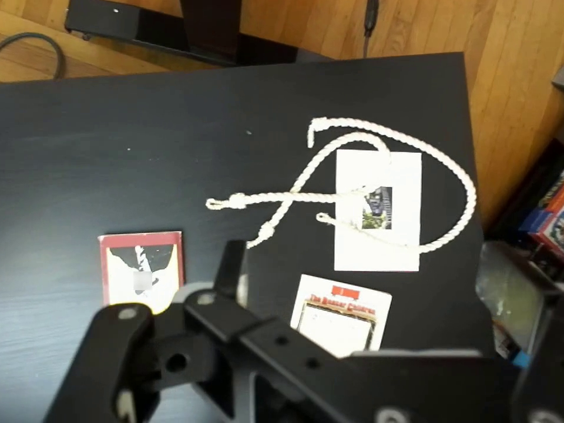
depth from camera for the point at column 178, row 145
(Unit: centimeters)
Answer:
60.8 cm
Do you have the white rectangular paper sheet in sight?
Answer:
yes
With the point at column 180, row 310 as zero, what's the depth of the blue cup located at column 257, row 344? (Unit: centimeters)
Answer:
not in this picture
